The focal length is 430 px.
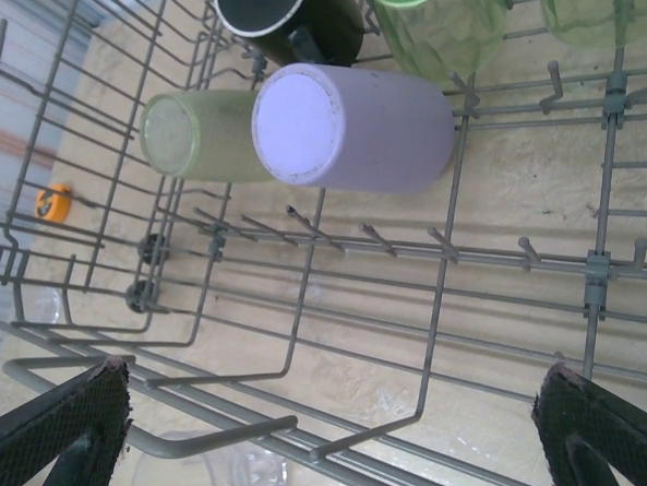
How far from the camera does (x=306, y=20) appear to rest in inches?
11.32

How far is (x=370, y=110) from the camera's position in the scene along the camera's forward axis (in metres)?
0.219

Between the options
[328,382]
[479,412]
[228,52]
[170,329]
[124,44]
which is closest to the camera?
[479,412]

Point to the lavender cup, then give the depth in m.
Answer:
(354, 126), 0.209 m

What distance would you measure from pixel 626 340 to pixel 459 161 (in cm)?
15.0

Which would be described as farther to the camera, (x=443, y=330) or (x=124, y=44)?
(x=124, y=44)

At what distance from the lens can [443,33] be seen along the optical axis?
0.260m

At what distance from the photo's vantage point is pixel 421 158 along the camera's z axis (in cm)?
26.8

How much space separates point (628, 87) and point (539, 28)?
7.9 centimetres

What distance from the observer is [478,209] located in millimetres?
316

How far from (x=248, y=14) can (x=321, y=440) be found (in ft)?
0.886

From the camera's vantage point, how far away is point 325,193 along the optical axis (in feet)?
1.288

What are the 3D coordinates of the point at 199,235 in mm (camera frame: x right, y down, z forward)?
(-134, -8, 465)

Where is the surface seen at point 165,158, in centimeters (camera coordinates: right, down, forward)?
(-11.2, -5.9, 30.4)

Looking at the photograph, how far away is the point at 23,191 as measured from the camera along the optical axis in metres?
0.720

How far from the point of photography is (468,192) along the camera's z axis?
1.061 feet

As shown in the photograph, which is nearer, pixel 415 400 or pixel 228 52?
pixel 415 400

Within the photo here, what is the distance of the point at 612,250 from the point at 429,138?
136mm
